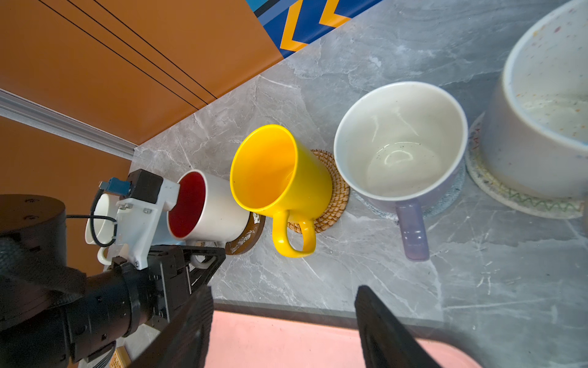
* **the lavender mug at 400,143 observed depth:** 22.4 cm.
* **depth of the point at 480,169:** 18.5 cm.
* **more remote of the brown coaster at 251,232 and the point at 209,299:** The brown coaster at 251,232.
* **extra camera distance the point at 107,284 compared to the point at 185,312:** 10.1 cm.
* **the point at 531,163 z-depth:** 12.0 cm.
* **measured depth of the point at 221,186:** 26.3 cm.
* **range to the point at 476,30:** 22.6 cm.
